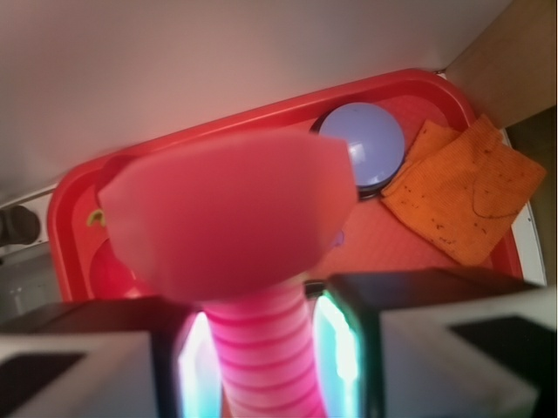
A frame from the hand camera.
> Which one's nearer, the spot at (549, 159) or the spot at (85, 67)?
Options: the spot at (549, 159) | the spot at (85, 67)
the spot at (85, 67)
> Who's farther from the camera here, the spot at (165, 70) or the spot at (504, 222)?
Options: the spot at (504, 222) | the spot at (165, 70)
the spot at (504, 222)
> How far would I have to move to get from the spot at (498, 156) to the spot at (549, 159) in a straight line?
Options: 3cm | 6cm
6cm
